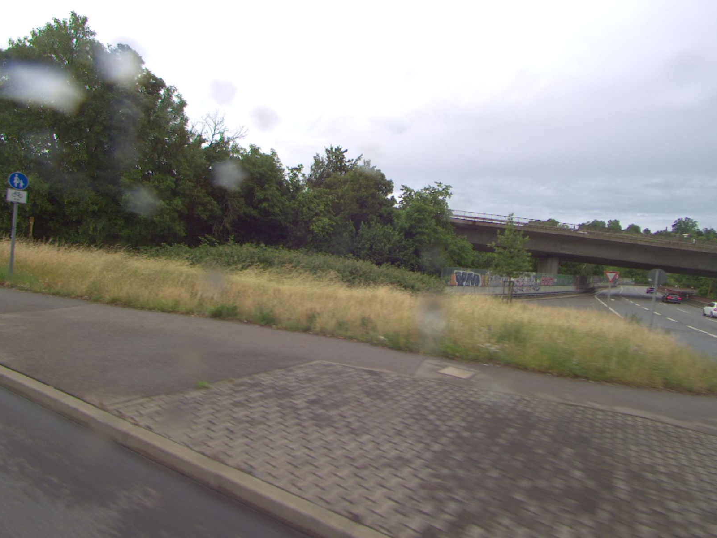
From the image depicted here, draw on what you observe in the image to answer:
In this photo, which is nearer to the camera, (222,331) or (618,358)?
(222,331)

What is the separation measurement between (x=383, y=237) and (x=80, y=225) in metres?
18.2

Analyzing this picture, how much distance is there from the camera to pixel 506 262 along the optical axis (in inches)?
1087

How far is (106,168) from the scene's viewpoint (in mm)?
24249

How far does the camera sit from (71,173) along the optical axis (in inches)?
1085

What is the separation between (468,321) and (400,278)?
12387 millimetres

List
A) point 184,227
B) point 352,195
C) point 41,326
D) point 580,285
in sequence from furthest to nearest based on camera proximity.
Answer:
1. point 580,285
2. point 352,195
3. point 184,227
4. point 41,326

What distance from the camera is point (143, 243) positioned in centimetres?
2465

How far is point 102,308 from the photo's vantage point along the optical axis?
9.26 m

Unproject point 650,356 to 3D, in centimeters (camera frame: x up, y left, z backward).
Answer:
(-170, -590, -900)

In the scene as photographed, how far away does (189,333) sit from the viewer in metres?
7.45

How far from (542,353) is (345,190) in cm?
2682

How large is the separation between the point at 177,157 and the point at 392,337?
20449 millimetres

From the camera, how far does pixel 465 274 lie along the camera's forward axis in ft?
129

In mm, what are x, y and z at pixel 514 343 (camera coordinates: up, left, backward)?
(-1543, -3361, -9552)

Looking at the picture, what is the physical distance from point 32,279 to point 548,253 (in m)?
75.0

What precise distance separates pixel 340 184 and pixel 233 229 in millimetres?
10655

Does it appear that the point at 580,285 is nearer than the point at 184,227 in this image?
No

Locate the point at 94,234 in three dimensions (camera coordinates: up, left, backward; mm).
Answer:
(1759, 13966, -23236)

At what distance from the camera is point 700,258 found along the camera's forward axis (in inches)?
2830

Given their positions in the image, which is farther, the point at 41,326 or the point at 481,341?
the point at 481,341

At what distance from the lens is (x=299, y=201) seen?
28095mm

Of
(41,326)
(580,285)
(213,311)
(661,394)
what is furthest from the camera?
(580,285)
